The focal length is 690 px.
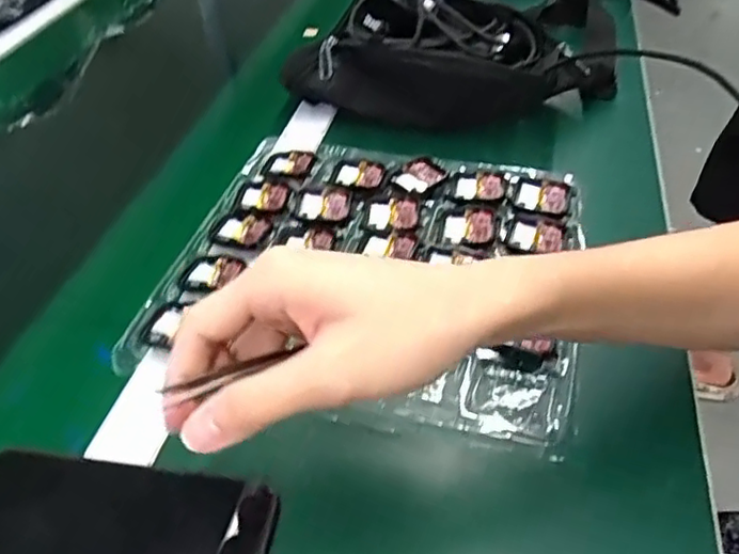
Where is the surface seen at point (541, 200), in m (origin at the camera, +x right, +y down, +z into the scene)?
(0.132, -0.059, 0.528)

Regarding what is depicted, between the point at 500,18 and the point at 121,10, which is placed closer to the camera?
the point at 500,18

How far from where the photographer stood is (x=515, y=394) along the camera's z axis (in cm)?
40.4

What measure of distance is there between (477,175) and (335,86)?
17.9 cm

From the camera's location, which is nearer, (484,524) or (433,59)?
(484,524)

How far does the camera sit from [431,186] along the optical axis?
54.9 cm

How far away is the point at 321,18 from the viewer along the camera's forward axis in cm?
140.1

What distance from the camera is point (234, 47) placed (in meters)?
1.481

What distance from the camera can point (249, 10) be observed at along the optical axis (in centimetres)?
142.1

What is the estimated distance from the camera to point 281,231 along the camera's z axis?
0.526m

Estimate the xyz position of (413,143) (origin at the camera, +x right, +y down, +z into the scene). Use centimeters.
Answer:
(4.3, -12.9, 66.7)

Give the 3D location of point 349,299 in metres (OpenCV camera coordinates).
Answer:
(-0.008, 0.010, 0.298)

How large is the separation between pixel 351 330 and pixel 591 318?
0.118 meters

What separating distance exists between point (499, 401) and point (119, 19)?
1.068 meters

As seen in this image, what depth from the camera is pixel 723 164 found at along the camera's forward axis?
3.176 ft

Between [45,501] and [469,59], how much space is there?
1.477 feet

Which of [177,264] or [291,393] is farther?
[177,264]

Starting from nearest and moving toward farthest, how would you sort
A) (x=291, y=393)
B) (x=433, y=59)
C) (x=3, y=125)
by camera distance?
(x=291, y=393)
(x=433, y=59)
(x=3, y=125)

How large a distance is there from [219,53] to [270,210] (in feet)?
3.420

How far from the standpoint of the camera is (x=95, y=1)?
3.745 feet

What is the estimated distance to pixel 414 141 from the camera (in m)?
0.666

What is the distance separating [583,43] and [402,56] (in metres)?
0.317

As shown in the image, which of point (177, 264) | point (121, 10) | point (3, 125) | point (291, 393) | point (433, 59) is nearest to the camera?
point (291, 393)
